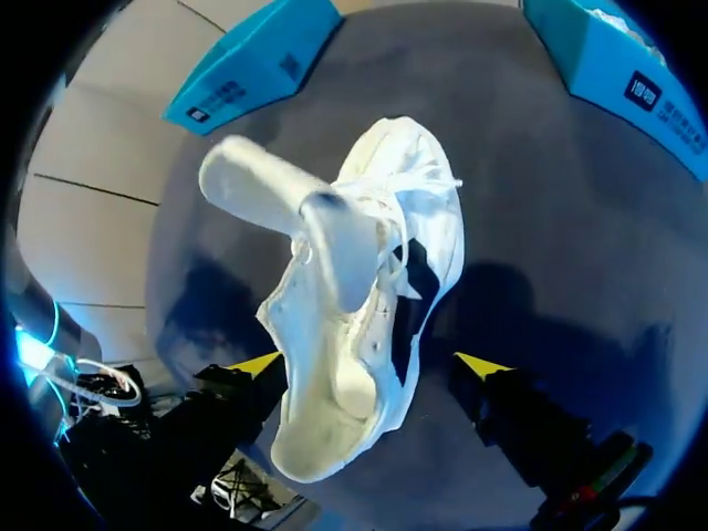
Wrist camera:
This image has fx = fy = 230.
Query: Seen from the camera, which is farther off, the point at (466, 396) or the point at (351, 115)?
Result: point at (351, 115)
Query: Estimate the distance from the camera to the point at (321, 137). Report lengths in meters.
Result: 0.257
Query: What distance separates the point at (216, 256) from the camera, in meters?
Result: 0.320
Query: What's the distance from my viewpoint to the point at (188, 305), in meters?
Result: 0.355
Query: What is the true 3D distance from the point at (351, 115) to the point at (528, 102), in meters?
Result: 0.219
